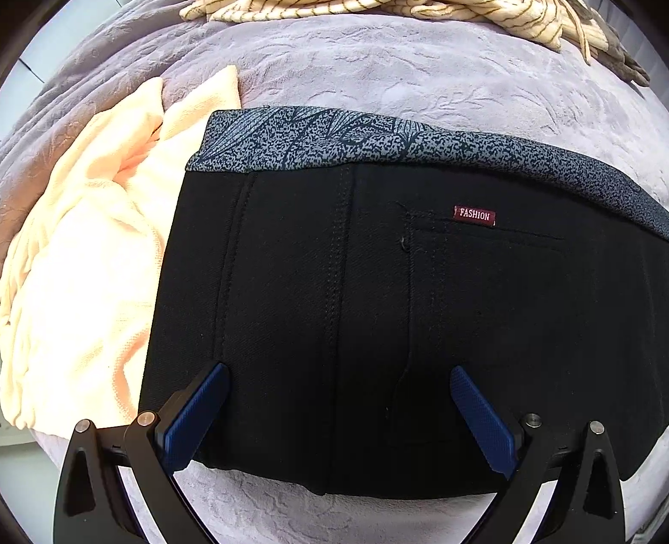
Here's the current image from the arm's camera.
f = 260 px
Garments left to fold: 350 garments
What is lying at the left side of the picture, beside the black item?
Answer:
It is a pale orange cloth.
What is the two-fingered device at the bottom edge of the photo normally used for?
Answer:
Gripping and picking up objects
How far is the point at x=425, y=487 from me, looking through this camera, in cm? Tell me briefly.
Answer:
Close to 8.7 cm.
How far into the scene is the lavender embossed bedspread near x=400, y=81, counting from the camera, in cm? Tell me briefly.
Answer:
About 15.5 cm.
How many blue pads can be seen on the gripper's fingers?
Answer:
There are two blue pads.
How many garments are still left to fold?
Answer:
350 garments
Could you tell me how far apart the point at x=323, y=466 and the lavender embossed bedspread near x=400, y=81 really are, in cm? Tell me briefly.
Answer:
Just about 24.5 cm.
